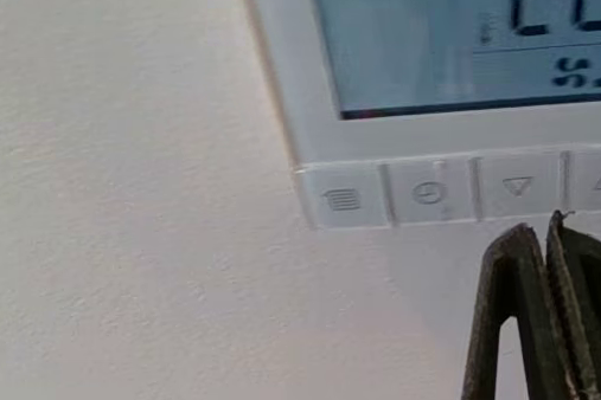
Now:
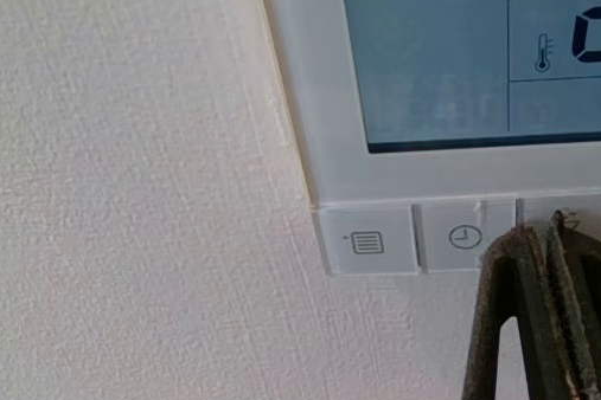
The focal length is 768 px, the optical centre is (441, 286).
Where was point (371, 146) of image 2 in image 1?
[343, 113]
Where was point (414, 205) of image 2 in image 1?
[383, 165]
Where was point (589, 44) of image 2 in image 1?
[524, 20]
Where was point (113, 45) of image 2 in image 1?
[120, 30]
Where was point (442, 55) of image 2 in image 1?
[399, 31]
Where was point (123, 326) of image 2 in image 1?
[136, 283]
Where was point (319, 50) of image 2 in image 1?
[294, 29]
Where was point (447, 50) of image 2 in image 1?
[403, 27]
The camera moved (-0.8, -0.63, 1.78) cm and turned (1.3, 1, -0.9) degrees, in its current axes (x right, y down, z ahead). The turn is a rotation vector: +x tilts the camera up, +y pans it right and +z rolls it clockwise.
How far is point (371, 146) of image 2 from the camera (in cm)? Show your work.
Match in image 1: (343, 113)
Lens distortion: small
Corrected for the turn = (343, 113) rotated by (-1.3, -1, 0.9) degrees = (332, 129)
Parallax in x = 332 - 371 = -39 px
Pixels from centre = 332 - 441 = -109 px
Depth = (focal length * move right - pixels from centre * move ahead) / parallax = (768 * (-0.8) - (-109) * 1.78) / (-39) = (-614.4 - (-194.02)) / (-39) = -420.38 / (-39) = 10.8 cm
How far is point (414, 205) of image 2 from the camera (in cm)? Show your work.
Match in image 1: (383, 165)
Lens distortion: small
Corrected for the turn = (383, 165) rotated by (-1.3, -1, 0.9) degrees = (371, 182)
Parallax in x = 371 - 414 = -43 px
Pixels from centre = 371 - 441 = -70 px
Depth = (focal length * move right - pixels from centre * move ahead) / parallax = (768 * (-0.8) - (-70) * 1.78) / (-43) = (-614.4 - (-124.6)) / (-43) = -489.8 / (-43) = 11.4 cm
